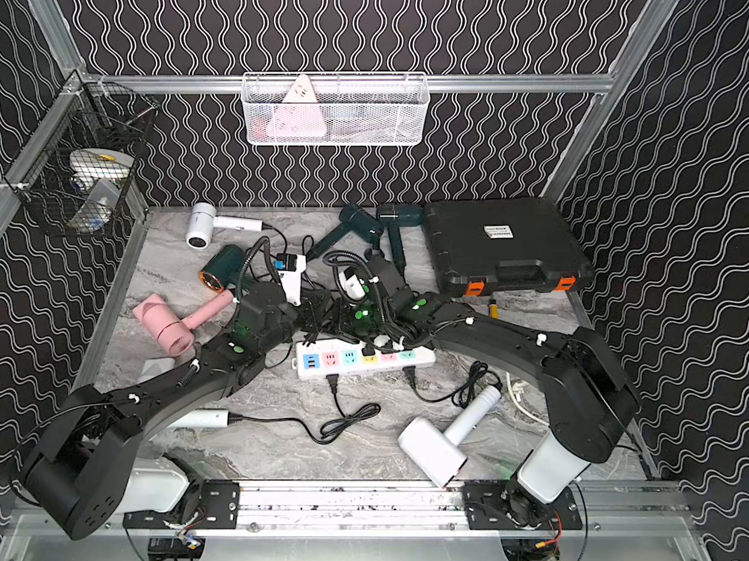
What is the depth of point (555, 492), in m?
0.610
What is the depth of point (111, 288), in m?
1.120
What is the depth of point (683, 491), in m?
0.778
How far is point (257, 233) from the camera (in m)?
1.169
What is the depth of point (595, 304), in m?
1.039
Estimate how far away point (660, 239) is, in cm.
121.2
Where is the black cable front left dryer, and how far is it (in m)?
(369, 411), 0.849 m
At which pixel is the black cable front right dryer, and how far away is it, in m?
(462, 395), 0.877 m
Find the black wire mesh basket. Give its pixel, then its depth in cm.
(81, 174), 83.1 cm
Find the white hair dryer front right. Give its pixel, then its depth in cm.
(438, 451), 78.2 cm
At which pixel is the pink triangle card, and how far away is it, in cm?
(300, 111), 93.8 cm
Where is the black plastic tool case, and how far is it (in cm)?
(505, 245), 107.3 cm
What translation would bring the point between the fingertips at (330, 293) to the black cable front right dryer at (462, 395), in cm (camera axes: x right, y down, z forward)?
27.4, 21.7, 4.6
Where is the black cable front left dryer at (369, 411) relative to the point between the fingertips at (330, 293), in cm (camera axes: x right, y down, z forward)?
7.8, 23.8, 1.8
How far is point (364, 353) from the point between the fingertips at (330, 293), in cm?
18.0
